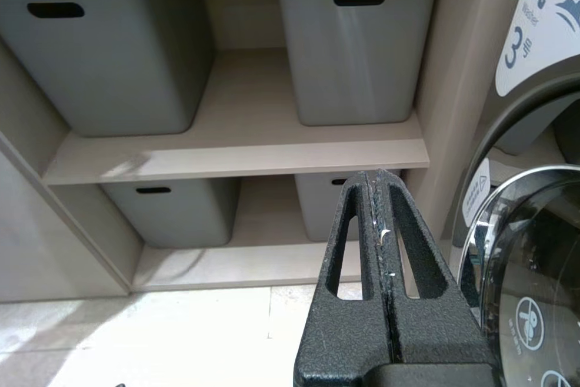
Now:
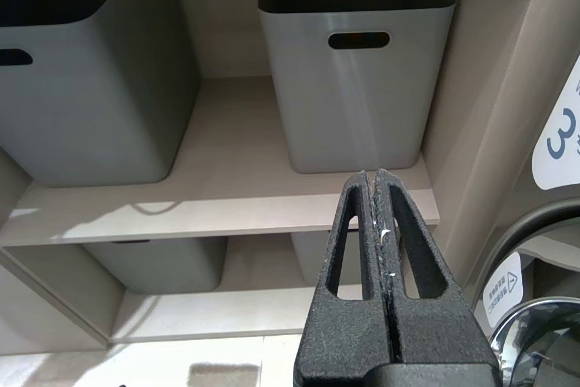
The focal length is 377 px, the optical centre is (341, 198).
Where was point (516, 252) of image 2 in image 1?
[486, 158]
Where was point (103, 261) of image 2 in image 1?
[125, 213]
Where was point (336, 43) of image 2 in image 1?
[340, 0]
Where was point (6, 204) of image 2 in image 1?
[49, 150]
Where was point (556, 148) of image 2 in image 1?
[510, 60]
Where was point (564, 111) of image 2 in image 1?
[515, 29]
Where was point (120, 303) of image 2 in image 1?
[140, 255]
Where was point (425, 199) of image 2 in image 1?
[417, 148]
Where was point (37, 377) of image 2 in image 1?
[67, 320]
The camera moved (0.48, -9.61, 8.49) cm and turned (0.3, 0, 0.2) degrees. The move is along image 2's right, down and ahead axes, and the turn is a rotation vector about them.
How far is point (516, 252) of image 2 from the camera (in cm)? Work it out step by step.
Match in image 1: (486, 158)
Lens distortion: small
Without the rotation = (486, 158) rotated by (-0.3, 0, -0.2) degrees = (486, 159)
Parallax in y = 159 − 252 = -93 px
Pixels from centre = 159 − 198 = -39 px
Depth = (focal length × move down − pixels from centre × move ahead) / parallax = (377 × (-9.61) − (-39) × 8.49) / (-93) = (-3622.97 − (-331.11)) / (-93) = -3291.86 / (-93) = 35.4 cm
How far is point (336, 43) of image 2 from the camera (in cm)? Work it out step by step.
Match in image 1: (340, 0)
Lens distortion: small
Without the rotation = (340, 0) rotated by (-0.3, 0, -0.2) degrees = (339, 3)
Parallax in y = 3 − 43 = -40 px
Pixels from centre = 3 − 198 = -195 px
Depth = (focal length × move down − pixels from centre × move ahead) / parallax = (377 × (-9.61) − (-195) × 8.49) / (-40) = (-3622.97 − (-1655.55)) / (-40) = -1967.42 / (-40) = 49.2 cm
